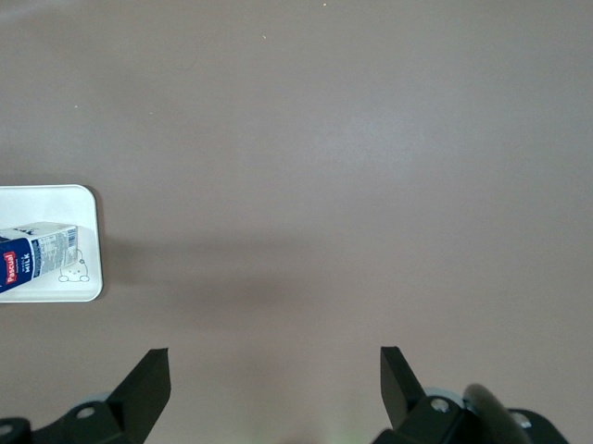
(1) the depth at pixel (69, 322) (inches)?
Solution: 27.2 inches
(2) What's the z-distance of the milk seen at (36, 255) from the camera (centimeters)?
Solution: 56.0 centimeters
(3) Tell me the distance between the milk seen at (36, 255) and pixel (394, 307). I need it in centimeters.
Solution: 60.5 centimeters
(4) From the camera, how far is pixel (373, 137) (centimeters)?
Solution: 62.1 centimeters
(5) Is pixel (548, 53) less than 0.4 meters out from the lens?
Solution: no
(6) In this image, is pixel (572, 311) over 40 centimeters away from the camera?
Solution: yes
